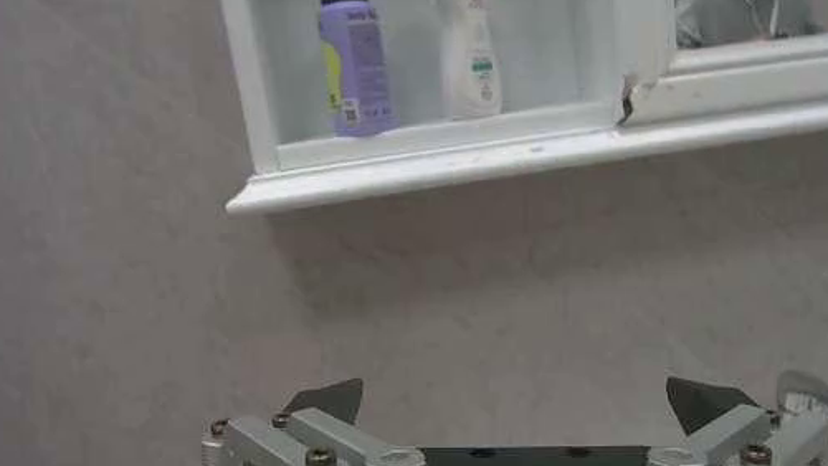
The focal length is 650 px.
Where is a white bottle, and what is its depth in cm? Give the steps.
Location: (465, 22)
Edges: (442, 18), (488, 13)
Size in the image = √((488 − 442)² + (18 − 13)²) = 46 px
True size ≈ 3.4 cm
Distance = focal length × true size / size in the image = 650 × 3.4 / 46 = 48.0 cm
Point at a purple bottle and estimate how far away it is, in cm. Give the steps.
Location: (352, 52)
Edges: (326, 54), (381, 44)
Size in the image = √((381 − 326)² + (54 − 44)²) = 56 px
True size ≈ 4.1 cm
Distance = focal length × true size / size in the image = 650 × 4.1 / 56 = 47.6 cm
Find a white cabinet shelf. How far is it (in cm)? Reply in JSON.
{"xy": [430, 151], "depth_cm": 48.3}
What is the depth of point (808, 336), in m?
0.70
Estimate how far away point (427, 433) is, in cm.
64.8
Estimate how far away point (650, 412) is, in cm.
68.9
